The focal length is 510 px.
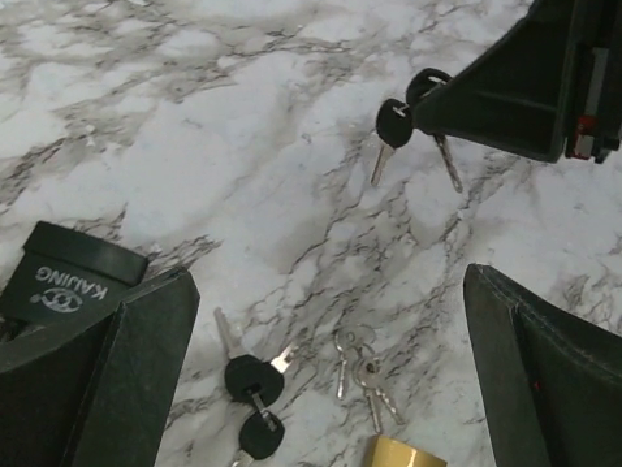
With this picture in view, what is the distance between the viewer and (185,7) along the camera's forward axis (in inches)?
14.57

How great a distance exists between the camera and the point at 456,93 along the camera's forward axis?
9.82 inches

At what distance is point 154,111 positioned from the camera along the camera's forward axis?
0.331 m

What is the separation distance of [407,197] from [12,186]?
250 millimetres

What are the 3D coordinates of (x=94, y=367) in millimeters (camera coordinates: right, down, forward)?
(-38, 24, 95)

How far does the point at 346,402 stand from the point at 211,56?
250mm

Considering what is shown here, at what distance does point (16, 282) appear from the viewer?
0.816 ft

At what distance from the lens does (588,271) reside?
1.371 ft

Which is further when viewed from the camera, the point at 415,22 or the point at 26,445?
the point at 415,22

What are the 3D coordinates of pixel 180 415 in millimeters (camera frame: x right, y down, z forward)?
(-67, 94, 273)

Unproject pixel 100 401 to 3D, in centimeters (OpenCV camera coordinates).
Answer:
(-3.8, 3.1, 9.7)

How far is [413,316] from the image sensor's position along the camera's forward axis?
34.2cm

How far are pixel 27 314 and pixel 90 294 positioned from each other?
2.7 centimetres

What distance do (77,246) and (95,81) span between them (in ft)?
0.404

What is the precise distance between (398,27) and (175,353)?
1.288ft

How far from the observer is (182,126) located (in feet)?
1.097

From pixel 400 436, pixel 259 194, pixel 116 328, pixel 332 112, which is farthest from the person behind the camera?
pixel 332 112

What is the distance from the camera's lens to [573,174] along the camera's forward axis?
18.01 inches

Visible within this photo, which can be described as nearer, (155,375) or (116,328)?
(116,328)

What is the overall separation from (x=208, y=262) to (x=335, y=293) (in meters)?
0.081

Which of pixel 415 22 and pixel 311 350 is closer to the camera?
pixel 311 350

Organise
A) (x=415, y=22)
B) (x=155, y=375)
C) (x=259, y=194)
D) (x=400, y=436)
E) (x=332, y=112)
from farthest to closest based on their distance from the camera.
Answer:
(x=415, y=22) > (x=332, y=112) > (x=259, y=194) > (x=400, y=436) > (x=155, y=375)

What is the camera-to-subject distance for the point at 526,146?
22.9cm
